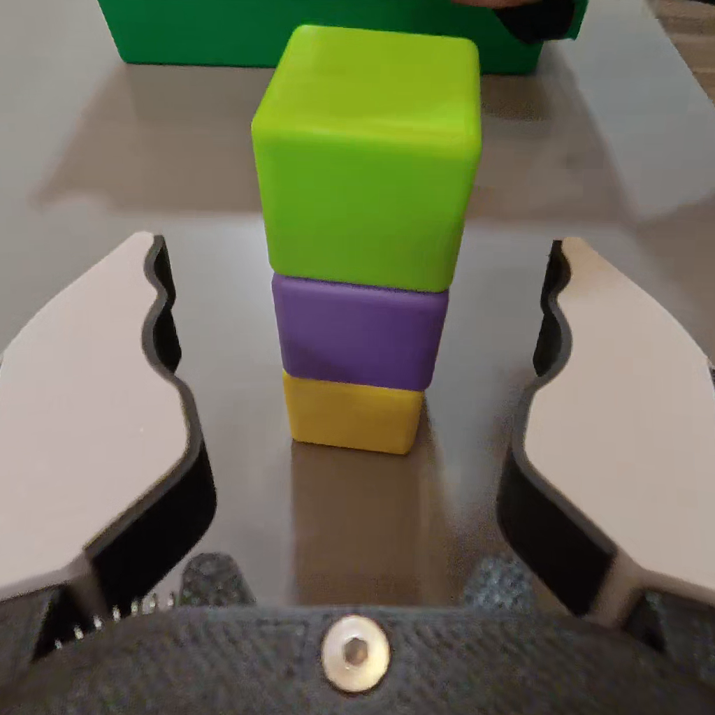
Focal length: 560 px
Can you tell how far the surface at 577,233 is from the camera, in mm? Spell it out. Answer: Two hundred fifty-eight millimetres.
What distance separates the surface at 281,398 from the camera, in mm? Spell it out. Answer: Two hundred eight millimetres.
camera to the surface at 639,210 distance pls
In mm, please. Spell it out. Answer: Two hundred sixty-seven millimetres.
